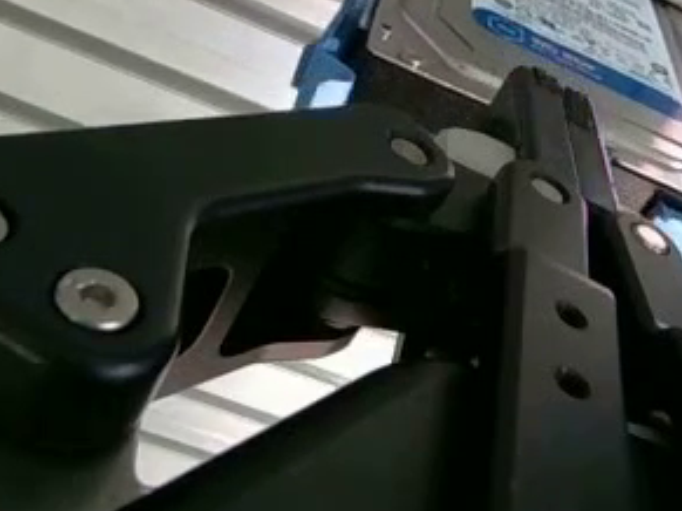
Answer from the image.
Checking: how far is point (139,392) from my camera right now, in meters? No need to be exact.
Close to 0.08 m.
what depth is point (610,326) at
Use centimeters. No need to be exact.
Somewhere near 9 cm.
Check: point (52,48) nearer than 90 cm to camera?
Yes
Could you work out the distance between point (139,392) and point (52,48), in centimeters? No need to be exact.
About 31 cm apart.
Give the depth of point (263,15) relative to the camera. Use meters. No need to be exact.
Roughly 0.34 m.
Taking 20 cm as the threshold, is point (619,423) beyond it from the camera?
No
